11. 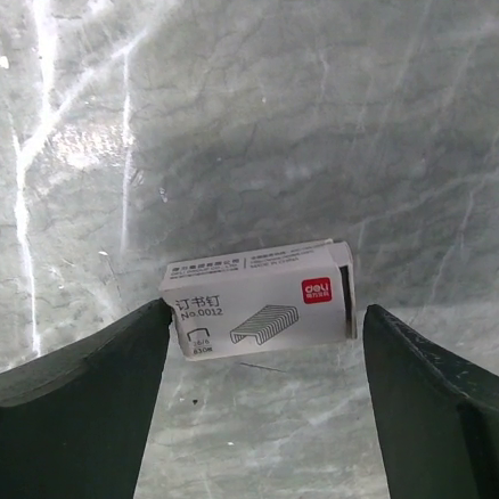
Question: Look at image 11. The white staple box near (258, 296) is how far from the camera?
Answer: 134 millimetres

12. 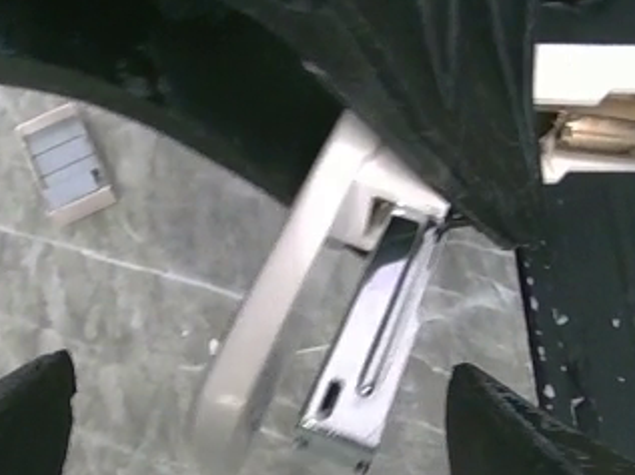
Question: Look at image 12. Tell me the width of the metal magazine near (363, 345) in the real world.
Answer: 14 millimetres

